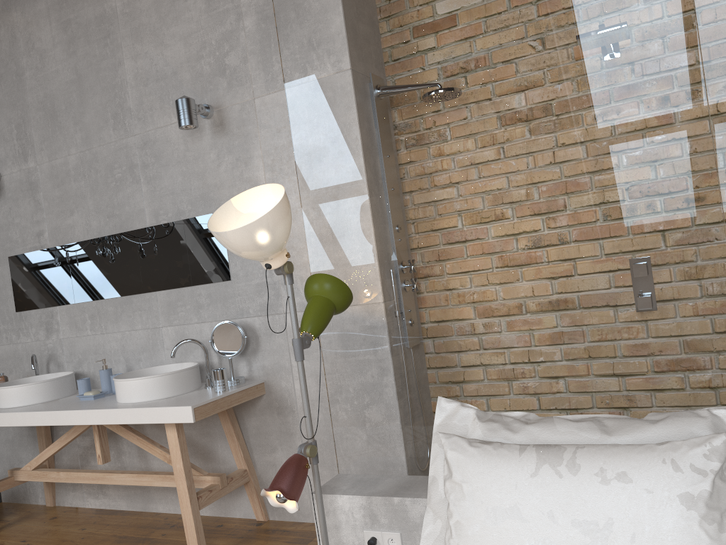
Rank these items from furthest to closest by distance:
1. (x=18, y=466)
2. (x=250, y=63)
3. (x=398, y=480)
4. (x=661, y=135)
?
(x=18, y=466) → (x=250, y=63) → (x=398, y=480) → (x=661, y=135)

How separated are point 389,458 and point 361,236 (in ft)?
2.73

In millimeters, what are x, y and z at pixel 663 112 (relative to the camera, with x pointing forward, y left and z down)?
(1869, -893, -475)

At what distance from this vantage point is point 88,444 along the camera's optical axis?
4.01 meters

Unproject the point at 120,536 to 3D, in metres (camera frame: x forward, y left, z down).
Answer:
(3.47, 1.34, 1.46)

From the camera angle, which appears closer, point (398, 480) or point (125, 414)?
point (398, 480)

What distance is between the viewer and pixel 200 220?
137 inches

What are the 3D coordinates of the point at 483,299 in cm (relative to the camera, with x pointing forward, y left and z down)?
(215, -41, 9)

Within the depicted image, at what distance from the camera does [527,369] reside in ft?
6.89

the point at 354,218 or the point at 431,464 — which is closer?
the point at 431,464

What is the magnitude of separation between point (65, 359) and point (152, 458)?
906mm

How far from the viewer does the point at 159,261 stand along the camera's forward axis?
11.9ft

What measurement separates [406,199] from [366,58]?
54 centimetres

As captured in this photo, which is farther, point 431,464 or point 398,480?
point 398,480

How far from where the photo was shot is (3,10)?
162 inches

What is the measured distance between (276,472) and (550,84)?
94.5 inches

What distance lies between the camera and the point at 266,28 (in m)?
3.21

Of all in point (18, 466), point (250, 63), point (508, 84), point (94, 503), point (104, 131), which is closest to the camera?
point (508, 84)

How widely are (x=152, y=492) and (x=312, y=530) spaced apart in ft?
3.85

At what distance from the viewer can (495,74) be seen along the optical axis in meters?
2.08

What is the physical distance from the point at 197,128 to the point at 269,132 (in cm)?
48

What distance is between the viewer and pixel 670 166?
6.13 feet

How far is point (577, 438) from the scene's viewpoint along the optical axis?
1.72 meters
